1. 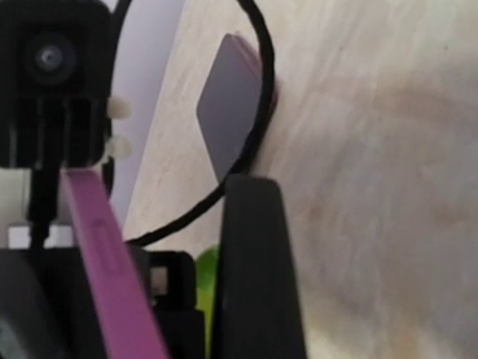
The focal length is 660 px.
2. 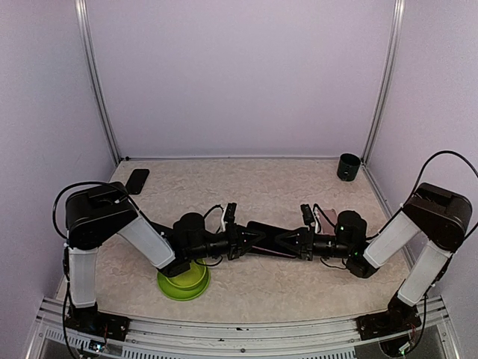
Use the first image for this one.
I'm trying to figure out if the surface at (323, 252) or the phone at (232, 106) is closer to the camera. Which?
the surface at (323, 252)
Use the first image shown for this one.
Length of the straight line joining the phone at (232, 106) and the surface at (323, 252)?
around 7 inches
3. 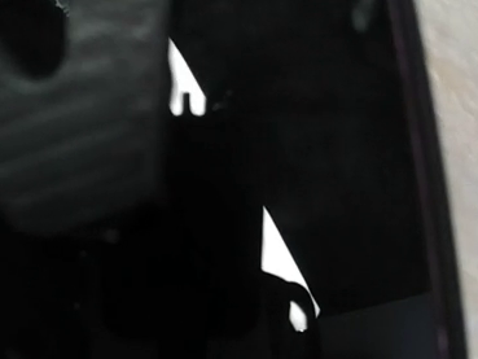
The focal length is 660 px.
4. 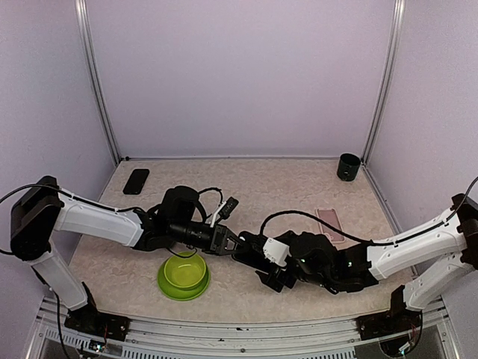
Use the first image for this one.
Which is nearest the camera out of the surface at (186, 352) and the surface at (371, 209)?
the surface at (186, 352)
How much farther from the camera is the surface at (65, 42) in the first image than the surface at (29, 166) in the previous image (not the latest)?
4 inches
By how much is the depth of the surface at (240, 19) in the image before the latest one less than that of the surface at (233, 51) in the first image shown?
16 inches
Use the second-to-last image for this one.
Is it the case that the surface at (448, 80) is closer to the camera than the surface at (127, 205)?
no
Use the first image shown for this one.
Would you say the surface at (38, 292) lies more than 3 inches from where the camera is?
yes
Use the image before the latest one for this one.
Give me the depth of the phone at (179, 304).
around 3 inches
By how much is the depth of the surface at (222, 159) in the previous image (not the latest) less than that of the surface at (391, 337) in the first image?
6 inches
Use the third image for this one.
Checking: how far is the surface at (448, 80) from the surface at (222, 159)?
around 12 inches
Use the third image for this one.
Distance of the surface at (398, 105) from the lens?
around 3 inches
